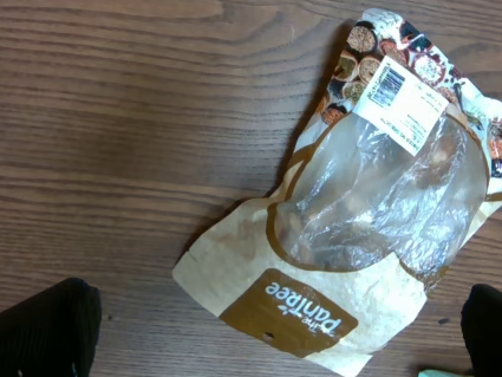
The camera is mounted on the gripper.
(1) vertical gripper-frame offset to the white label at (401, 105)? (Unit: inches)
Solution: Up: 0.3 inches
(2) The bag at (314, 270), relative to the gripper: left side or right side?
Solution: Right
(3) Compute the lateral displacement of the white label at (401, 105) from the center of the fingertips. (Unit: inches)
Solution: Right: 2.7 inches
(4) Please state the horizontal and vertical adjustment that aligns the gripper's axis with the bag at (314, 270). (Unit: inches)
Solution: Right: 0.8 inches / down: 3.1 inches
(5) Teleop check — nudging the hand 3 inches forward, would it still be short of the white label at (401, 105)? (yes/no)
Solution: Yes
